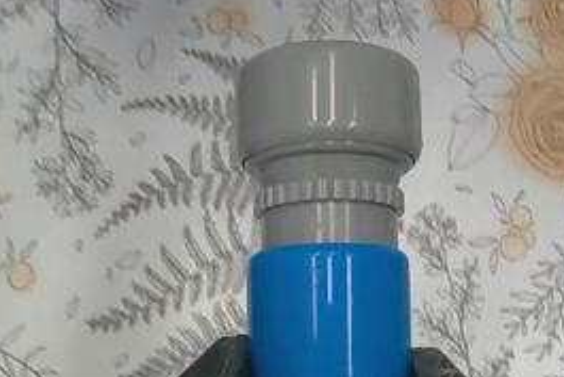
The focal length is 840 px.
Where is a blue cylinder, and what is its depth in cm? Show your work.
Location: (333, 369)
Endpoints: (252, 342), (409, 342)
Apparent span = 409 - 252 = 157 px
True span: about 2.5 cm
Distance from the camera = focal length * true span / apparent span = 840 * 2.5 / 157 = 13.4 cm
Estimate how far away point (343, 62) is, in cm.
13.2
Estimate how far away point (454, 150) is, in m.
0.286
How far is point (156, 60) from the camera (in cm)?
27.8
